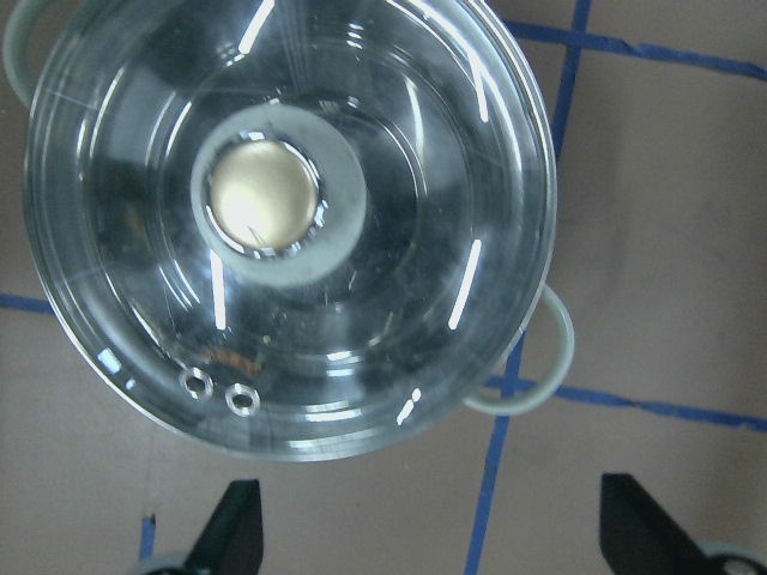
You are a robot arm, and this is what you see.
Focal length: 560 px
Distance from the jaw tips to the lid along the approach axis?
4.5 cm
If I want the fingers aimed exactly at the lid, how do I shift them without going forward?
left by 4.5 cm, up by 8.4 cm
